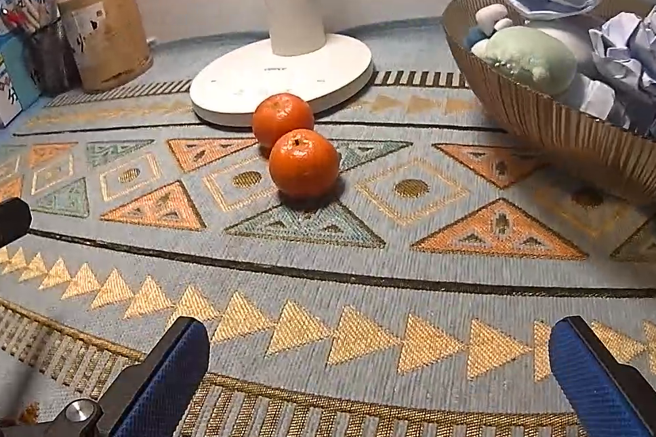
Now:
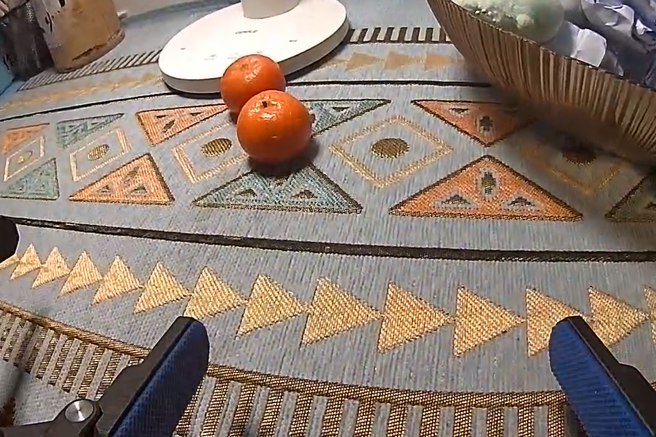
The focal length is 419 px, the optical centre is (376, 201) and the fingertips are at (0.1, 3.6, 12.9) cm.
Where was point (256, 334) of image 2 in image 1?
[284, 354]
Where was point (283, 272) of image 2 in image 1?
[311, 298]
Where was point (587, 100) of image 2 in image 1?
[594, 149]
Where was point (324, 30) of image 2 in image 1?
[350, 72]
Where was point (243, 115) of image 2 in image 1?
[276, 151]
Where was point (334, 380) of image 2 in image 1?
[356, 398]
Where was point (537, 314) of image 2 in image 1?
[544, 343]
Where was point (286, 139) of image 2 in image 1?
[316, 177]
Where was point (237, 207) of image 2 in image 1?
[267, 237]
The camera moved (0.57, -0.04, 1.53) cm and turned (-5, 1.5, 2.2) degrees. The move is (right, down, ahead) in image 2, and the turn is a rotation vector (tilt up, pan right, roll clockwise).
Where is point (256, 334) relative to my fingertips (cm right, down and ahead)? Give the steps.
Match in image 1: (284, 354)
Lens distortion: too large to triangulate
Depth by eye ≈ 14.7 cm
Right of the camera ≈ -4.5 cm
Down from the camera ≈ 5.0 cm
Offset = (right, down, depth) − fingertips = (-4.5, 5.0, 14.7) − (0.1, 3.6, 12.9) = (-4.6, 1.4, 1.8) cm
Between the fingers? maybe
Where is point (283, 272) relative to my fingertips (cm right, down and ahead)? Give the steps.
Match in image 1: (311, 298)
Lens distortion: small
Without the rotation = (311, 298) rotated by (5, -1.5, -2.2) degrees = (304, 263)
Shift in x = 304 − 283 = 21 px
Pixels from centre = 304 − 376 = -72 px
Depth = (focal length × move right − pixels from centre × move ahead) / shift = (419 × 0.57 − (-72) × 1.53) / 21 = (238.83 − (-110.16)) / 21 = 348.99 / 21 = 16.6 cm
Right of the camera = (x − centre x) × depth / focal length = (283 − 376) × 16.6 / 419 = -3.7 cm
Down from the camera = (y − centre y) × depth / focal length = (272 − 201) × 16.6 / 419 = 2.8 cm
Offset = (right, down, depth) − fingertips = (-3.7, 2.8, 16.6) − (0.1, 3.6, 12.9) = (-3.8, -0.8, 3.7) cm
Between the fingers? no
